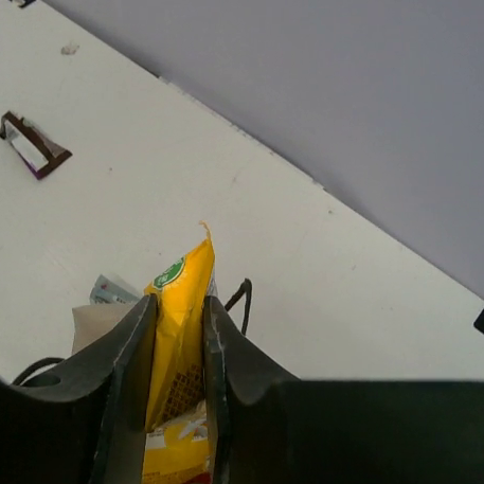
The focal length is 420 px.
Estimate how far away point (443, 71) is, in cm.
34.2
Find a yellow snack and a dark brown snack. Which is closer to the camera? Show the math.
Yellow snack: pixel (175, 391), depth: about 12.7 cm
Dark brown snack: pixel (41, 154), depth: about 58.1 cm
Comparison: 12.7 < 58.1
Closer: yellow snack
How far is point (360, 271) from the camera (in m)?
0.50
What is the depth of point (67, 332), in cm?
48.8
